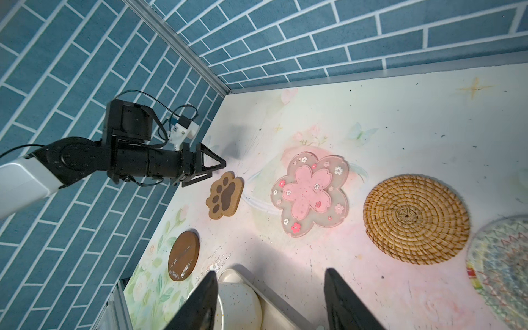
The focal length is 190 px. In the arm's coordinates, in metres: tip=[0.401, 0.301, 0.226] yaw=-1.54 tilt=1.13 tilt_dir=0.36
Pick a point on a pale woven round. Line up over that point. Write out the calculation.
Pale woven round: pixel (415, 214)
Spot straight below the gripper: (358, 290)
Offset right in the image ~ 0.088 m
Offset up in the image ~ 0.077 m
Image right, in the arm's axes = (cos(yaw), sin(yaw)) = (cos(-1.54), sin(-1.54)) = (0.031, -1.000)
Image up, in the arm's axes = (-sin(yaw), cos(yaw)) = (1.000, 0.031)
Move = offset right * image right + offset up * image up = 0.088 * (0.031, -1.000) + 0.077 * (1.000, 0.031) = (0.080, -0.086) m
Goal = tip + move = (0.401, 0.301) + (0.080, -0.086) = (0.481, 0.215) m
Distance to move = sqrt(0.080**2 + (-0.086)**2) = 0.117 m
Lined up before moving (within 0.02 m)? 0.117 >= 0.02, so no
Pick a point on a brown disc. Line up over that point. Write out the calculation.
Brown disc: pixel (186, 248)
Spot straight below the gripper: (358, 290)
Offset right in the image ~ -0.386 m
Offset up in the image ~ 0.085 m
Image right, in the arm's axes = (cos(yaw), sin(yaw)) = (cos(-1.54), sin(-1.54)) = (0.031, -1.000)
Image up, in the arm's axes = (-sin(yaw), cos(yaw)) = (1.000, 0.031)
Move = offset right * image right + offset up * image up = -0.386 * (0.031, -1.000) + 0.085 * (1.000, 0.031) = (0.073, 0.389) m
Goal = tip + move = (0.401, 0.301) + (0.073, 0.389) = (0.474, 0.690) m
Distance to move = sqrt(0.073**2 + 0.389**2) = 0.396 m
Lined up before moving (within 0.02 m)? 0.396 >= 0.02, so no
